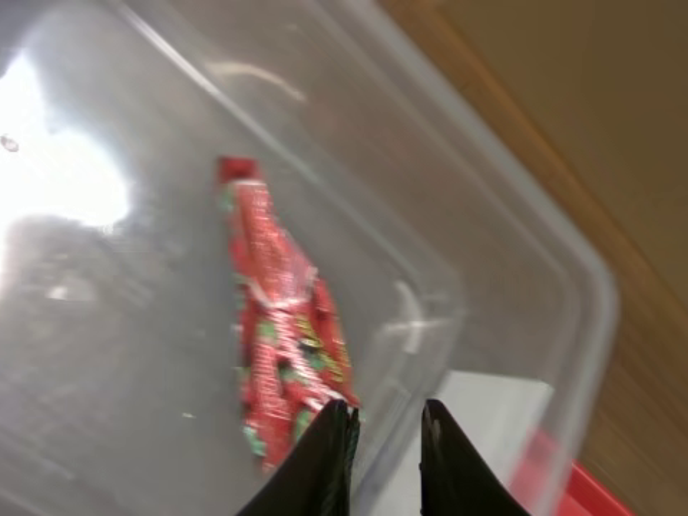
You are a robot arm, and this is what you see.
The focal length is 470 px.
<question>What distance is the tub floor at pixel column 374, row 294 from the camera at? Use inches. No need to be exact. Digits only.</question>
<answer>10</answer>
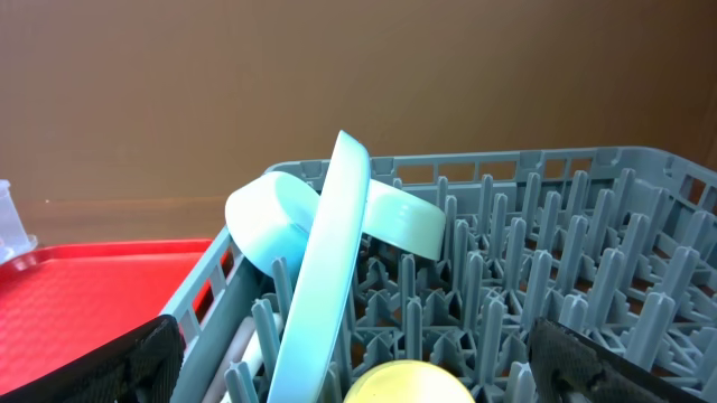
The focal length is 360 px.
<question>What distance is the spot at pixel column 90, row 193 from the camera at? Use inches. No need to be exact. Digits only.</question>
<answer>26</answer>
